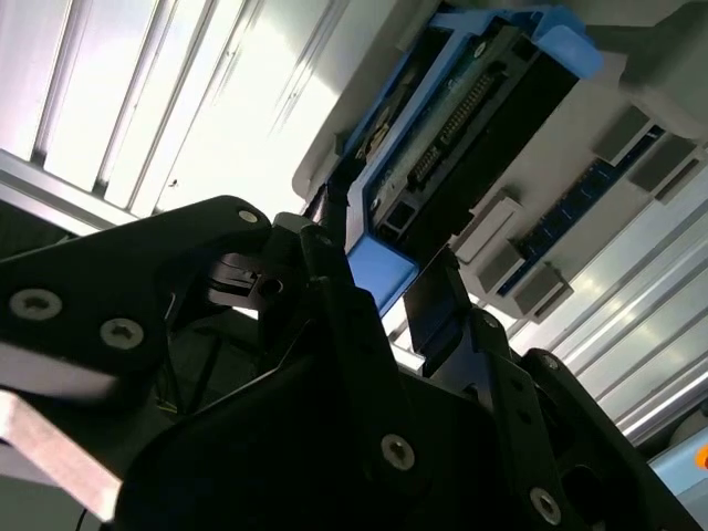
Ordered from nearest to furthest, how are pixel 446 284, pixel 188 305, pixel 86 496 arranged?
pixel 86 496 < pixel 188 305 < pixel 446 284

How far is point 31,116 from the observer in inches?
10.57

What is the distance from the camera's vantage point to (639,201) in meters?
0.294

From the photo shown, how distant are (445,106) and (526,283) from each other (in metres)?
0.221

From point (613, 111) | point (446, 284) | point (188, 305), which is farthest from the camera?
point (613, 111)

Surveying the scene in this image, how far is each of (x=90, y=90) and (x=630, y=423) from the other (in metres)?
0.517

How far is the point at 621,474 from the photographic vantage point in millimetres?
89

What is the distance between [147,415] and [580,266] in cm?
32.4

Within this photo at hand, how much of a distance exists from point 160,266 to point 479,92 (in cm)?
9.3

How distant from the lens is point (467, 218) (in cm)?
13.4

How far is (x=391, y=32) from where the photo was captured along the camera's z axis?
24.3 centimetres

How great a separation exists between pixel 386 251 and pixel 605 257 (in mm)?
259

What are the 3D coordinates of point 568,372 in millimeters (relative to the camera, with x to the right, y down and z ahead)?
(58, 29, 116)

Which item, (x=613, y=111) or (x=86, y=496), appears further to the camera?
(x=613, y=111)

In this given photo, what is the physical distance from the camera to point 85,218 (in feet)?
0.993

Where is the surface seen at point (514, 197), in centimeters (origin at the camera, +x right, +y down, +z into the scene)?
(10.7, -4.3, 28.7)

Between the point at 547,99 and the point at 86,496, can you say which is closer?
the point at 86,496

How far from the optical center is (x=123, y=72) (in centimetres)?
25.6

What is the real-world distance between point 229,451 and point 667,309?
0.393 metres

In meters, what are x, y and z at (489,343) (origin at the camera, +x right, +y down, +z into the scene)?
(0.034, 0.020, 0.110)

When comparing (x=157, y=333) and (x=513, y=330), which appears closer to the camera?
(x=157, y=333)

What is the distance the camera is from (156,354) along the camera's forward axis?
0.209 ft

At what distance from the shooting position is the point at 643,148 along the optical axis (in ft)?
0.806
